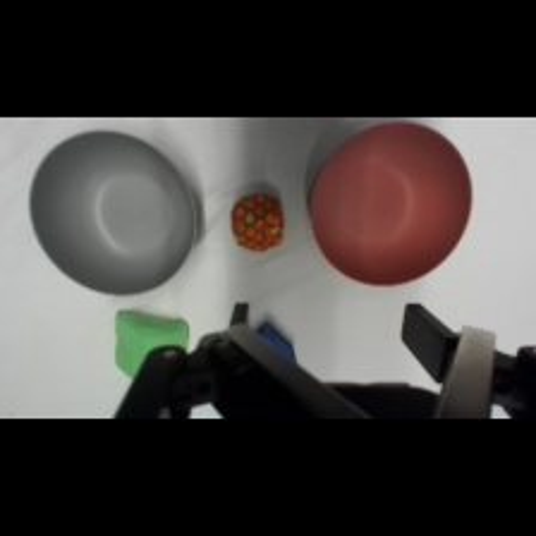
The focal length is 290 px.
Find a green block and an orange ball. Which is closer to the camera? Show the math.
Green block: pixel (149, 336), depth ≈ 36.3 cm
Orange ball: pixel (257, 221), depth ≈ 31.8 cm
Depths: 31.8 < 36.3
Closer: orange ball
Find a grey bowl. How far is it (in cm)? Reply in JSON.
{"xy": [111, 211], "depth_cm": 36.3}
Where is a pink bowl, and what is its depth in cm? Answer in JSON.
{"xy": [388, 202], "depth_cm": 36.5}
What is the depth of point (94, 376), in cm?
42.2
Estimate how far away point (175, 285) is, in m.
0.390
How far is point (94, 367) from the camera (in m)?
0.418
